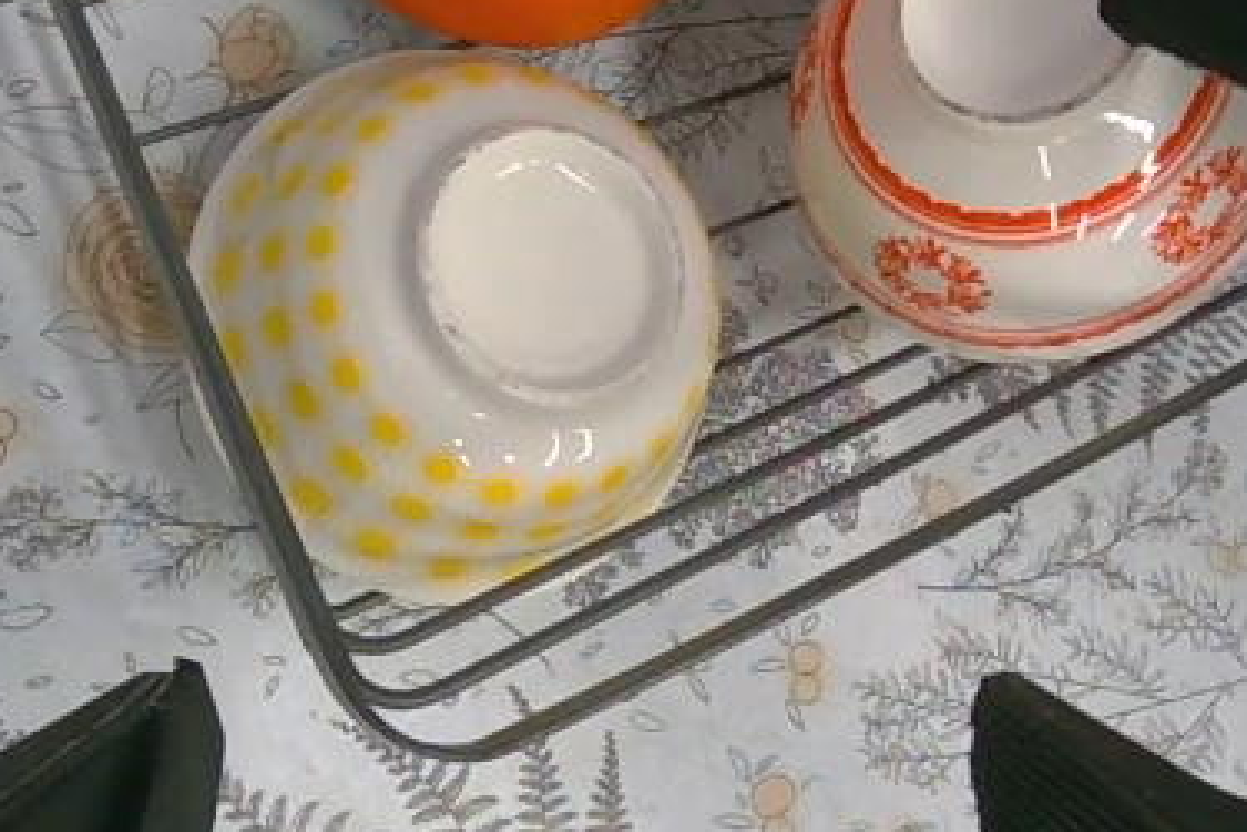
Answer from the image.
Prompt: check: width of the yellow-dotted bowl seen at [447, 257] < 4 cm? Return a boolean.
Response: False

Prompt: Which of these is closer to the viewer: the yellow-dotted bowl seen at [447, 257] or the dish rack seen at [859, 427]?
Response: The yellow-dotted bowl

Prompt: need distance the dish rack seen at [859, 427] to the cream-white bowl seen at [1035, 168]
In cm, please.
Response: Approx. 11.4 cm

